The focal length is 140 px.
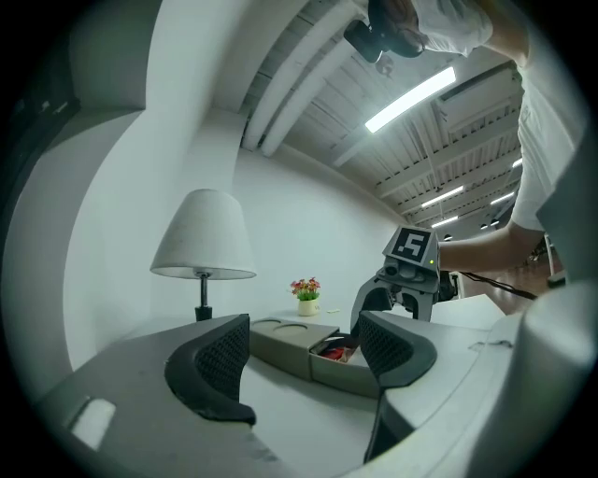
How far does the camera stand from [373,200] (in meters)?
2.853

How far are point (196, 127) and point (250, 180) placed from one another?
0.689 metres

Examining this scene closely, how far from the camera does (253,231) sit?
1.218m

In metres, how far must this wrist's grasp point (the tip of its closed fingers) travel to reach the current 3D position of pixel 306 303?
0.626

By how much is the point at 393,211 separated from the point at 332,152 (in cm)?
268.2

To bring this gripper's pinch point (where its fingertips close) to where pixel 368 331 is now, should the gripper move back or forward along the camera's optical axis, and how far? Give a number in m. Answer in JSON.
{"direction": "back", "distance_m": 0.037}

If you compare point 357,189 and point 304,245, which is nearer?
point 304,245

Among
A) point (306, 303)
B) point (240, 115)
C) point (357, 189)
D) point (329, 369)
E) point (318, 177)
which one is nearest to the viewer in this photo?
point (329, 369)

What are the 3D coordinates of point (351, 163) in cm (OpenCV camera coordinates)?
(94.9, -145.3, 238.2)

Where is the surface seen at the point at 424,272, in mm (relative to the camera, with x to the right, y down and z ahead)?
(186, 48, 170)

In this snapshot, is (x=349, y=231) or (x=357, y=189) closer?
(x=349, y=231)

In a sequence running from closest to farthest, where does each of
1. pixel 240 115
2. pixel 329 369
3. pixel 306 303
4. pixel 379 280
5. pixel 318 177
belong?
pixel 329 369 < pixel 379 280 < pixel 306 303 < pixel 240 115 < pixel 318 177

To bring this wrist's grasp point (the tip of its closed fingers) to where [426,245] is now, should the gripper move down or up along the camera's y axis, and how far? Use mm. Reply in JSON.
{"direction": "up", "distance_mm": 47}

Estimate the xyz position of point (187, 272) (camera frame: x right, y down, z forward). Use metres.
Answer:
(-0.252, 0.070, 0.258)

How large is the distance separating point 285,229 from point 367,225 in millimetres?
1721

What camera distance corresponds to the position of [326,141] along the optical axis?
76.29 inches

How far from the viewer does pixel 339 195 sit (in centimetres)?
212.4

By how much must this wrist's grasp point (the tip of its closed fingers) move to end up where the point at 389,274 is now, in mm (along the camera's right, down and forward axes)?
(135, 1, 95)

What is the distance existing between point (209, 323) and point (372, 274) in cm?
252.7

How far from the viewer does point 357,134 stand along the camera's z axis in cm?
167.5

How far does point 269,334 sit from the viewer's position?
26.4 centimetres

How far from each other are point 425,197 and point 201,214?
16.011ft

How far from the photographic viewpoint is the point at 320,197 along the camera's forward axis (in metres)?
1.854

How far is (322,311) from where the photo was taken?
0.746 meters

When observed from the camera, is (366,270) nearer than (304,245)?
No

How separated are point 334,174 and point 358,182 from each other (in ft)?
2.157

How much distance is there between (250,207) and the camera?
125.4 centimetres
